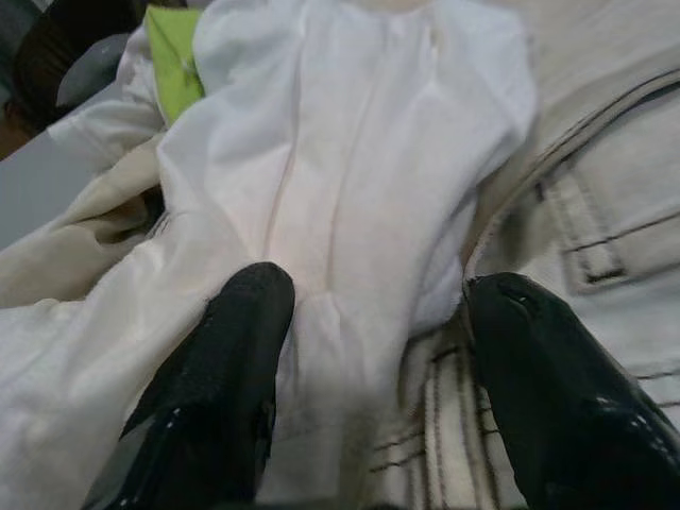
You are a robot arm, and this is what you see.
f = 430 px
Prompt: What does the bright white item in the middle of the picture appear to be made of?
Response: It appears to be made of soft fabric.

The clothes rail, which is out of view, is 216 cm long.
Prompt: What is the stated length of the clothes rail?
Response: 216 cm

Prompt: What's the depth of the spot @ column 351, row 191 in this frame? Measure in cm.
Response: roughly 12.1 centimetres

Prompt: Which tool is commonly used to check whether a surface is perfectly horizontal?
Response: A spirit level

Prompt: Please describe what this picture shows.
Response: The picture shows two black gripper fingers positioned over a pile of white and beige clothing or fabric, with a bit of bright green material near the top left.

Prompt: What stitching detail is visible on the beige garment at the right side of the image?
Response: It has dark, contrasting lines of stitching along its seams.

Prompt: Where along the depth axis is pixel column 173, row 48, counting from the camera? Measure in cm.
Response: roughly 21.5 centimetres

